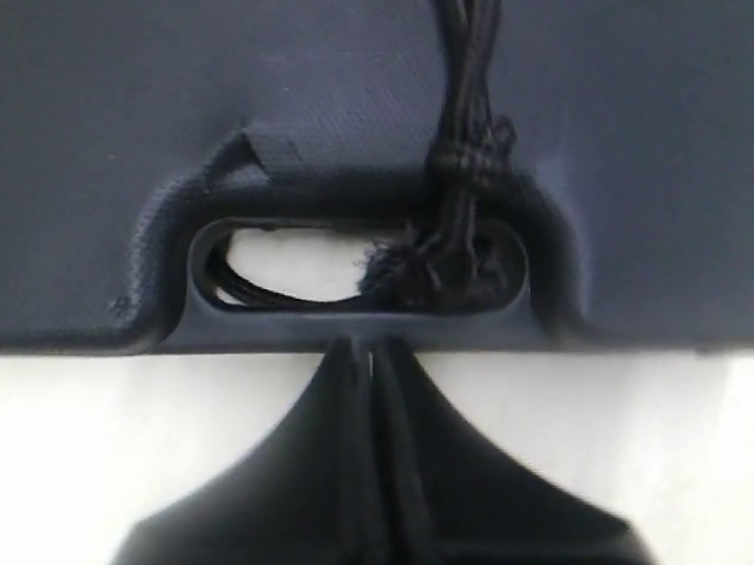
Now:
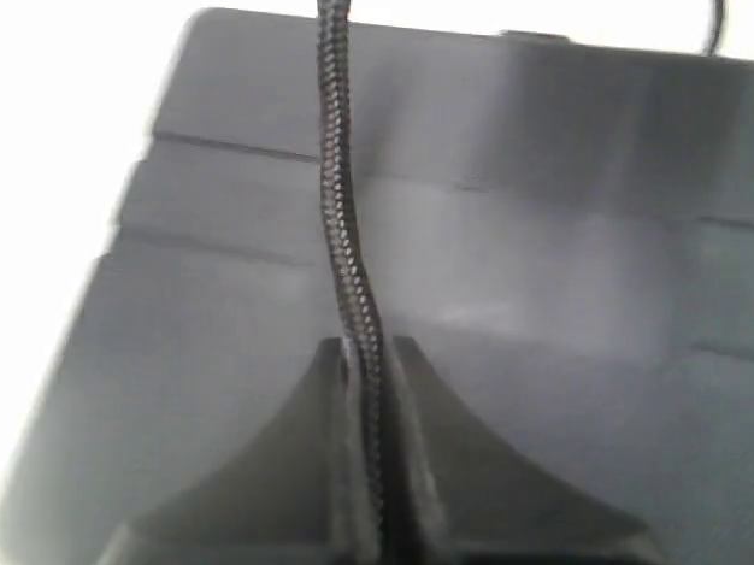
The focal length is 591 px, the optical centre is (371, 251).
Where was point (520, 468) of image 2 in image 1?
on the gripper
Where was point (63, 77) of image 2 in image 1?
out of view
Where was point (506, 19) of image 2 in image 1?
out of view
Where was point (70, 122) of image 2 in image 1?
out of view
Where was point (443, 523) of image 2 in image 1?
on the gripper
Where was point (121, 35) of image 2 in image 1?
out of view
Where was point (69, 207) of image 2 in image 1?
out of view
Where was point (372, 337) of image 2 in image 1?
on the gripper
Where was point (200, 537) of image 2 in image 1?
on the gripper
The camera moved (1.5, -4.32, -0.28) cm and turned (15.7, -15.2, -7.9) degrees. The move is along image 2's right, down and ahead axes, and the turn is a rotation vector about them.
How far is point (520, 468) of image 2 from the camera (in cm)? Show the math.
In image 1: it moves with the camera, so can't triangulate
Depth ≈ 7.0 cm
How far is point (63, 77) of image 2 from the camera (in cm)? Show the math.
In image 1: out of view, so can't triangulate
Depth ≈ 31.6 cm
